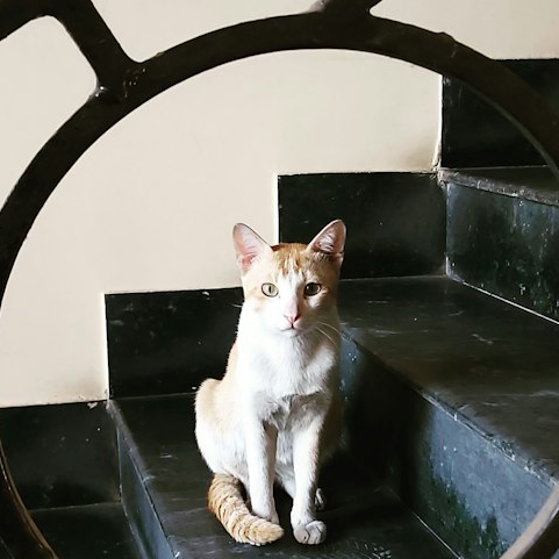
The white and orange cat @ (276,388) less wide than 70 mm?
No
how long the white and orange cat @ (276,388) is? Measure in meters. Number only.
0.371
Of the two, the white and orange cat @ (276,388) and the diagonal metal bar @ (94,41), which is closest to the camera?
diagonal metal bar
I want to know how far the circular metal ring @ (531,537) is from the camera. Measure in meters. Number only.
1.297
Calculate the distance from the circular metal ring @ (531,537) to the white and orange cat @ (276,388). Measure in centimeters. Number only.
80.7
